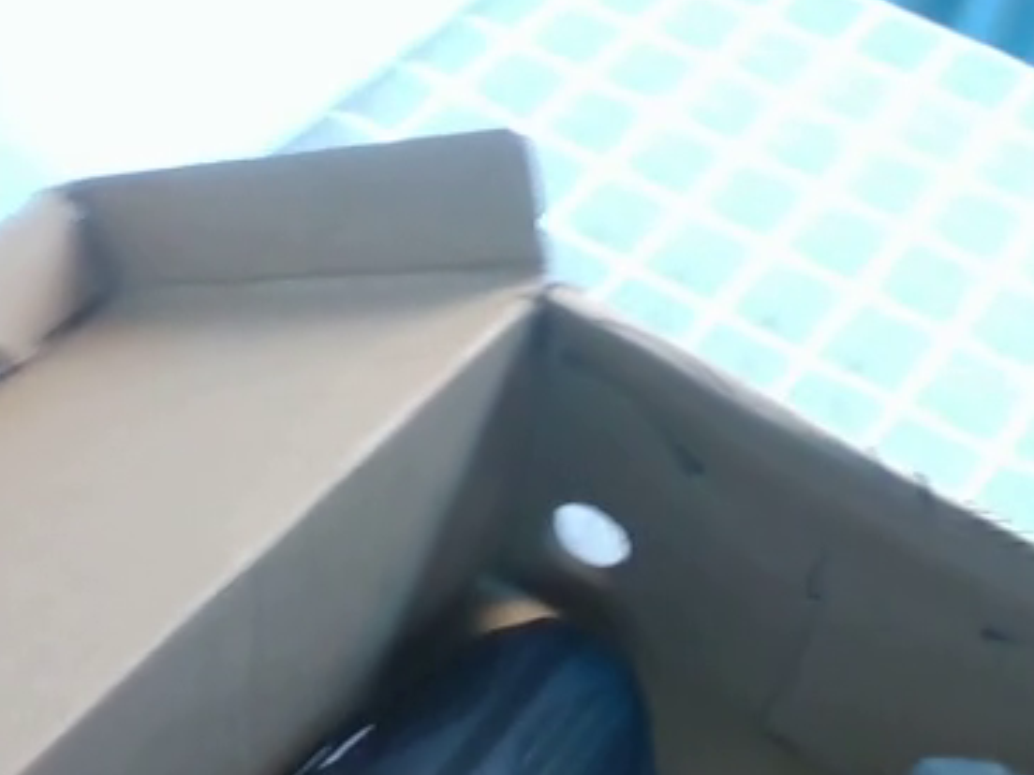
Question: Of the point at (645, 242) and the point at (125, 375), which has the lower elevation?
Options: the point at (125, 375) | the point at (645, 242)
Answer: the point at (645, 242)

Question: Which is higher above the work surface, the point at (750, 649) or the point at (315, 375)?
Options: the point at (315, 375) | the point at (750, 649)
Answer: the point at (315, 375)

